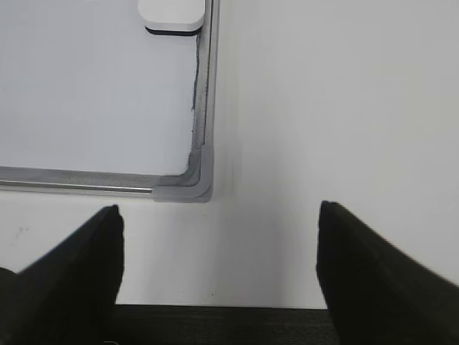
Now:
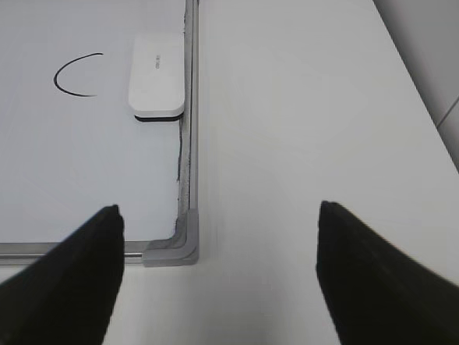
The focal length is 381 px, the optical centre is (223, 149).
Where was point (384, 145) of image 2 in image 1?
[429, 82]
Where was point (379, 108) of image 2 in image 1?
[430, 35]
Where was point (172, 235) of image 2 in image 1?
[185, 171]
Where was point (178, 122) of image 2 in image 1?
[195, 38]
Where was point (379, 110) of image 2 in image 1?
[430, 38]
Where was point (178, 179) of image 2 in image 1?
[192, 108]
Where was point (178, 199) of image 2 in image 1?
[193, 131]
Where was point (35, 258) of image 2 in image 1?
[37, 185]
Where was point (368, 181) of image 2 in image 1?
[405, 123]
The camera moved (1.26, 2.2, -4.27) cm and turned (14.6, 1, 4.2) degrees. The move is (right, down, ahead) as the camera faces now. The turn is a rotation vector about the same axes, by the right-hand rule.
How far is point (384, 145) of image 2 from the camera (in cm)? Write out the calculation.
Match in image 1: (429, 82)
Lens distortion: small
With the camera's turn undone = (429, 82) rotated by (-14.6, -1, -4.2) degrees = (415, 166)
Parallax in x = 415 − 384 = 31 px
Pixels from centre = 415 − 223 = 192 px
Depth = (focal length × move right − pixels from centre × move ahead) ÷ parallax = (381 × 1.26 − 192 × (-4.27)) ÷ 31 = (480.06 − (-819.84)) ÷ 31 = 1299.9 ÷ 31 = 41.9 cm
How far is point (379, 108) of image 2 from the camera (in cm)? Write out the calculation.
Match in image 1: (430, 35)
Lens distortion: small
With the camera's turn undone = (430, 35) rotated by (-14.6, -1, -4.2) degrees = (407, 122)
Parallax in x = 407 − 379 = 28 px
Pixels from centre = 407 − 223 = 184 px
Depth = (focal length × move right − pixels from centre × move ahead) ÷ parallax = (381 × 1.26 − 184 × (-4.27)) ÷ 28 = (480.06 − (-785.68)) ÷ 28 = 1265.74 ÷ 28 = 45.2 cm
